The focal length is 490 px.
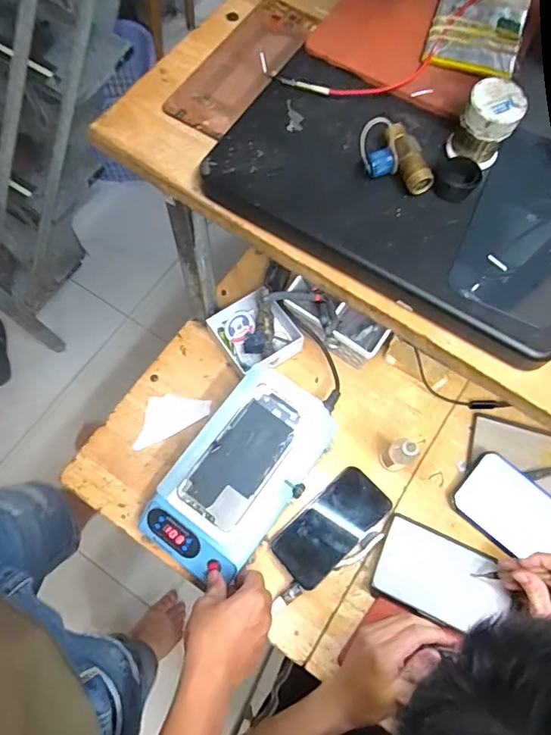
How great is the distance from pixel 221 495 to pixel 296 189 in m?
0.336

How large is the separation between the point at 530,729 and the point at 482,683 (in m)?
0.031

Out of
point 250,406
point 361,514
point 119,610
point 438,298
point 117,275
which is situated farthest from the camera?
point 117,275

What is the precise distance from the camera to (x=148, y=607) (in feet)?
4.030

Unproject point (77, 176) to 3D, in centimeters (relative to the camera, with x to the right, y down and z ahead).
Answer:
(-49.7, -48.0, 123.2)

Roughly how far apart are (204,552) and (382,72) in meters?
0.513

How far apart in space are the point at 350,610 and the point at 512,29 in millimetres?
614

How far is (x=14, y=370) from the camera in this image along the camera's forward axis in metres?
1.474

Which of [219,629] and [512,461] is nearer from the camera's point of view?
[219,629]

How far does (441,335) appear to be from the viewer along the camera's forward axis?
12.40 inches

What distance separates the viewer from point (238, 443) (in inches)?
21.58

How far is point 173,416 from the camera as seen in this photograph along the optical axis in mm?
700

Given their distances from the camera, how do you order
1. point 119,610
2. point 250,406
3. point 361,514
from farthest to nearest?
point 119,610, point 361,514, point 250,406

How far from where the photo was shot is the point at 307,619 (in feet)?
2.013

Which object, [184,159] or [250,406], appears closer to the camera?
[184,159]

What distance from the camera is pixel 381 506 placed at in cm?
64.2

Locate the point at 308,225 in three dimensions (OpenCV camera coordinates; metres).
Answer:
(0.021, -0.092, 0.319)

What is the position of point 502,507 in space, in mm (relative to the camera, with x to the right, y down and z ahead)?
(299, 184, 646)

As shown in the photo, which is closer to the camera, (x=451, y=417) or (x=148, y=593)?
(x=451, y=417)

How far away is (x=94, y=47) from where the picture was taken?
3.900 ft

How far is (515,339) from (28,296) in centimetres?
130.7

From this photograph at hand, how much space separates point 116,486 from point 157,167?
1.488ft

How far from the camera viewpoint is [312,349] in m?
0.731
